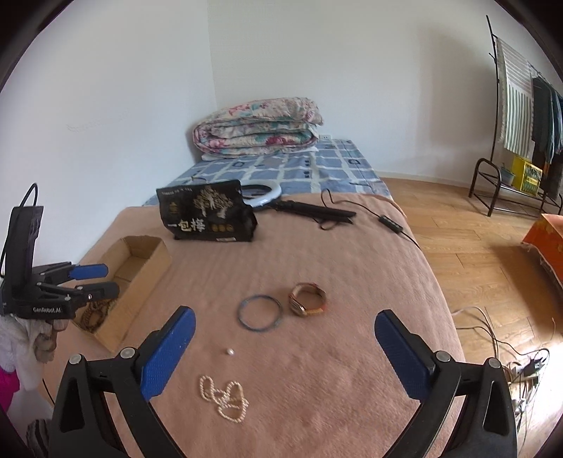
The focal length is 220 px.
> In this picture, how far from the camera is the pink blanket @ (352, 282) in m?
0.364
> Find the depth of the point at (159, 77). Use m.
0.724
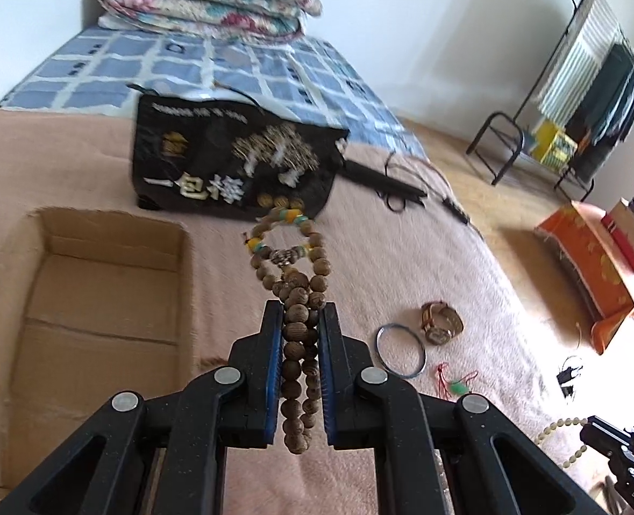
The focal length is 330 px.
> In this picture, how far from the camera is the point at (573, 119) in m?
1.723
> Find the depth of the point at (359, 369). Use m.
0.087
